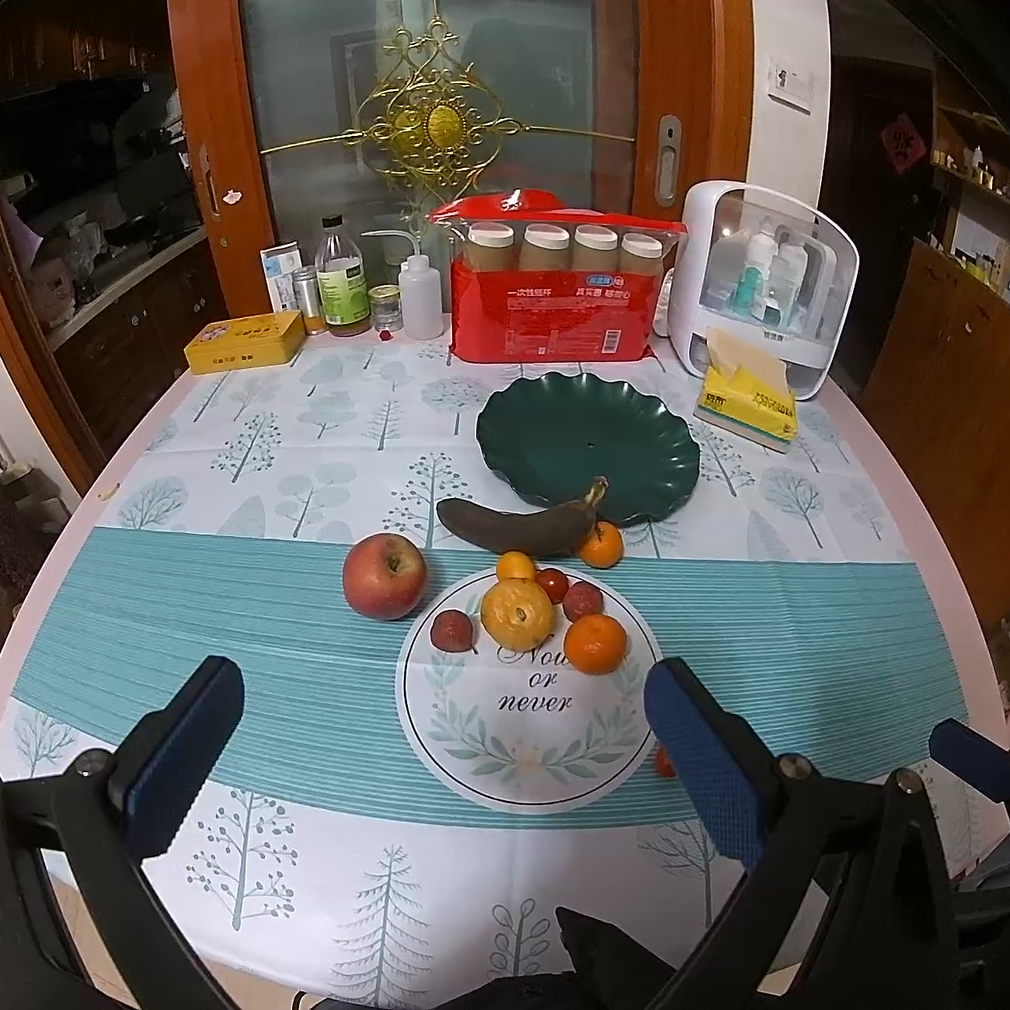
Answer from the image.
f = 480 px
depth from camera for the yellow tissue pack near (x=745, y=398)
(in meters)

About 0.485 m.

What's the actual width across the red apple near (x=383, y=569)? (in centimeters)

It's about 6.3 cm across.

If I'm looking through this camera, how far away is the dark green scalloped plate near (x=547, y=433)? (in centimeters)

Maybe 52.1 cm.

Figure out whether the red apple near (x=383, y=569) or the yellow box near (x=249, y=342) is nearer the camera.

The red apple sits closer.

